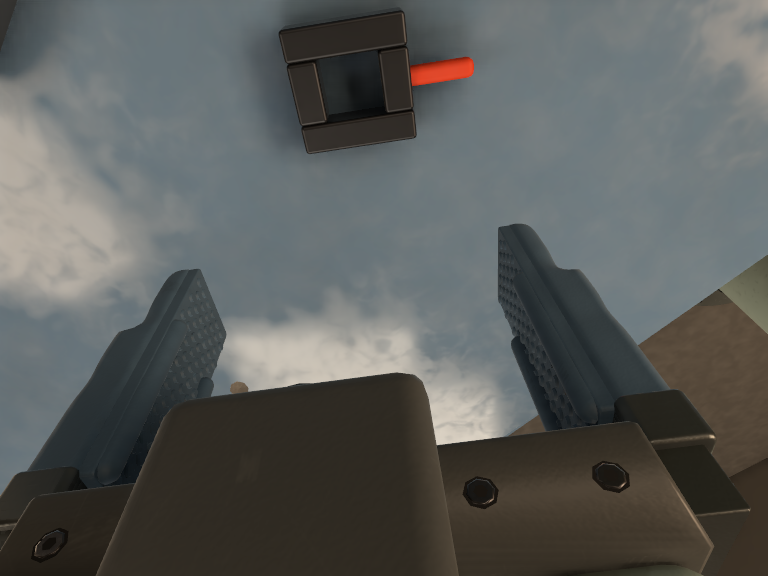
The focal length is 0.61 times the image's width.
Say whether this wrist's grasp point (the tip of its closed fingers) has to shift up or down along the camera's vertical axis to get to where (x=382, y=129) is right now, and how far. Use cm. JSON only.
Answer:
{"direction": "up", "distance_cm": 12.3}

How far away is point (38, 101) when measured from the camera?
377mm

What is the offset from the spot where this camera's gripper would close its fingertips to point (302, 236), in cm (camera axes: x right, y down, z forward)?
(-6.8, -4.8, 29.9)

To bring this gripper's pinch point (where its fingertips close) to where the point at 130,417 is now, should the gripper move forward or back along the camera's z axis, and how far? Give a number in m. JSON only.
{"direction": "back", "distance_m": 0.057}

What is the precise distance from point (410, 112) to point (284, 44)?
4.04 inches

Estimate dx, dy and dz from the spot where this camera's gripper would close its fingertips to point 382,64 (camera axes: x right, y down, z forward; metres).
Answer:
(0.009, -0.161, 0.189)

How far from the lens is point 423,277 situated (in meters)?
0.49

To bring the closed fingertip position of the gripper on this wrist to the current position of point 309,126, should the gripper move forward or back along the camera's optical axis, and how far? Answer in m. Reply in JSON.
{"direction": "forward", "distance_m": 0.213}

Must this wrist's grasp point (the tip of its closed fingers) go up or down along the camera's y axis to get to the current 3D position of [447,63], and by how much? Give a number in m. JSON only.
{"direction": "up", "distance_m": 0.165}

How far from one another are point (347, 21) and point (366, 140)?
0.08 meters

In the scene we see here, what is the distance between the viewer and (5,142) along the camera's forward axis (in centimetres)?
39.5

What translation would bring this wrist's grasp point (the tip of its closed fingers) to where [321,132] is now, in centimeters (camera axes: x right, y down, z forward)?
(-3.9, -12.0, 21.5)

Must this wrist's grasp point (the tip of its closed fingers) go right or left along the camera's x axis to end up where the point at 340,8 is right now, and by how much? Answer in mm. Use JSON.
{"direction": "left", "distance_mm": 22}

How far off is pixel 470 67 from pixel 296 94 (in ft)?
0.43

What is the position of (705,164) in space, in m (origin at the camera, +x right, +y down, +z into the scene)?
(0.291, -0.112, 0.431)

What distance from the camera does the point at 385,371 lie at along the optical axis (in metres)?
0.56

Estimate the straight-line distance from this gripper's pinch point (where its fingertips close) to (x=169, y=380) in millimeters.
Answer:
63

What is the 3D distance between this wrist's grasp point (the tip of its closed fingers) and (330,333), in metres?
0.38

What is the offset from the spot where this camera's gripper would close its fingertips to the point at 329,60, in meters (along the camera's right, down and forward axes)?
(-0.033, -0.175, 0.211)

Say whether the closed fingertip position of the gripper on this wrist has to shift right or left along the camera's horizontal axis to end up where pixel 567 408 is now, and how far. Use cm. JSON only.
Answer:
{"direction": "right", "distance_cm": 4.9}
